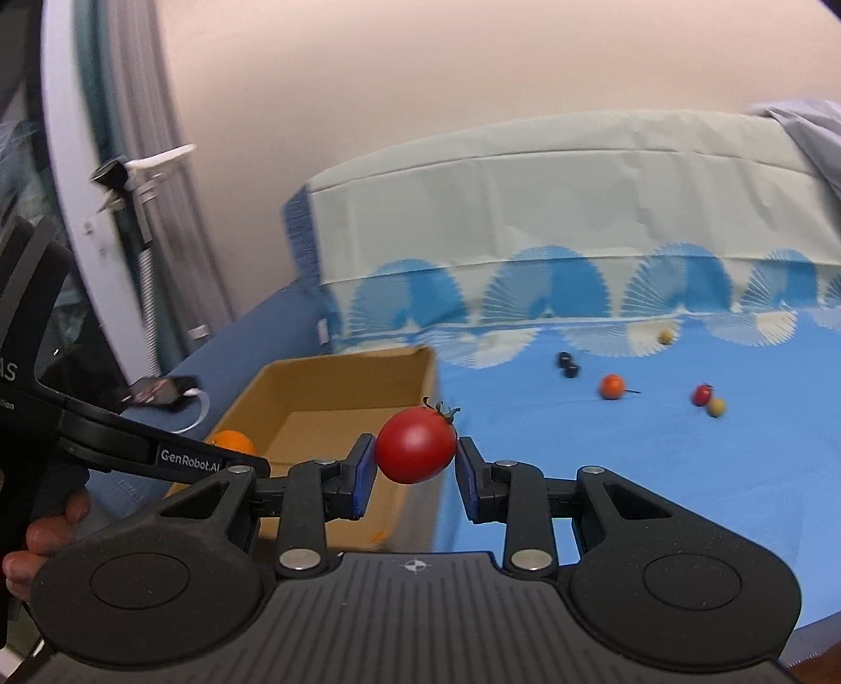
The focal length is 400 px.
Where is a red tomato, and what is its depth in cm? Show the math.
Pixel: (416, 445)
Edge pixels: (401, 484), (430, 406)
Span in the image = sqrt((430 - 401)^2 + (484 - 406)^2) = 83 px
Physical span: about 3.0 cm
Distance = focal length * physical span / span in the image = 400 * 3.0 / 83 = 14.5 cm
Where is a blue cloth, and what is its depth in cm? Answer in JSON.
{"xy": [281, 329], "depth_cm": 76.6}
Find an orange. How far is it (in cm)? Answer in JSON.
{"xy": [611, 388], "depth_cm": 54.8}
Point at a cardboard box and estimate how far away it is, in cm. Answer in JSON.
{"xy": [302, 409], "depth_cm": 66.5}
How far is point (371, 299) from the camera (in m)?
0.868
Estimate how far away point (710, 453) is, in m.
0.401
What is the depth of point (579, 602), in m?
0.045
